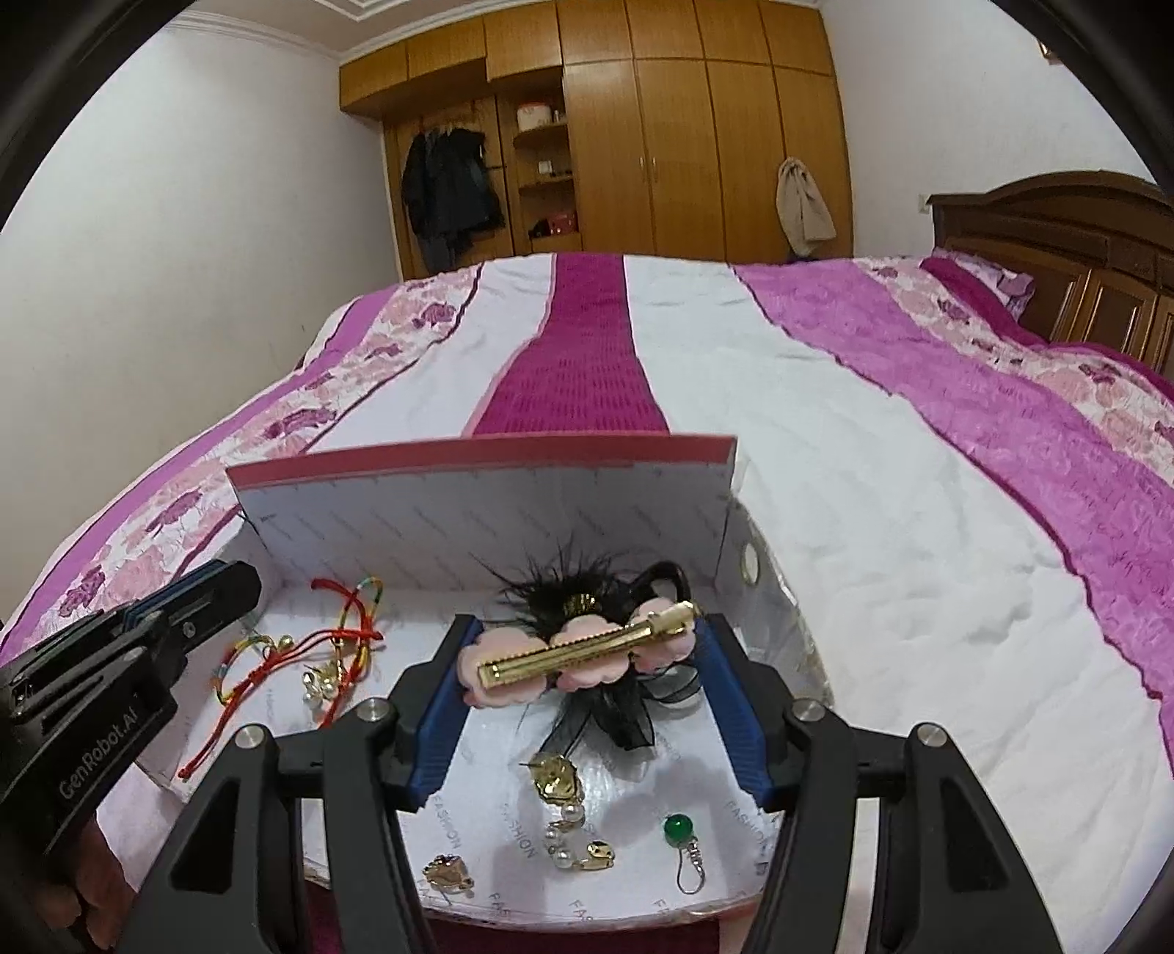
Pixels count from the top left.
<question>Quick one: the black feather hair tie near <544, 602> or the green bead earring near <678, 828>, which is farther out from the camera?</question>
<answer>the black feather hair tie</answer>
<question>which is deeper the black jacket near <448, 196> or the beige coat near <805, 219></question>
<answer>the black jacket</answer>
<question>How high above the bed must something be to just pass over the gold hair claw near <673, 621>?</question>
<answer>7.1 centimetres</answer>
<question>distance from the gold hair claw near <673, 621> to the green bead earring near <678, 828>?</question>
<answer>7.3 centimetres</answer>
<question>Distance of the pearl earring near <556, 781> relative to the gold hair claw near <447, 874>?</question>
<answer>5.1 centimetres</answer>
